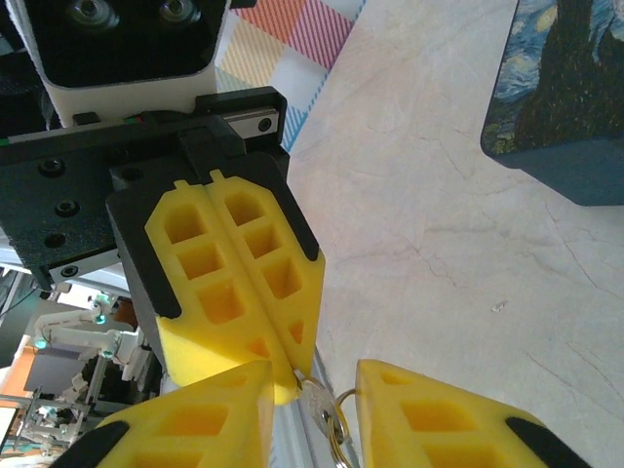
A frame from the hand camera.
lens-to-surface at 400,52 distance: 45 cm
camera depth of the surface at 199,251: 10 cm
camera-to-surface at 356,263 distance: 39 cm
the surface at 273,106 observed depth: 15 cm
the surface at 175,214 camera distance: 11 cm
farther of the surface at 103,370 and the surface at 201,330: the surface at 103,370
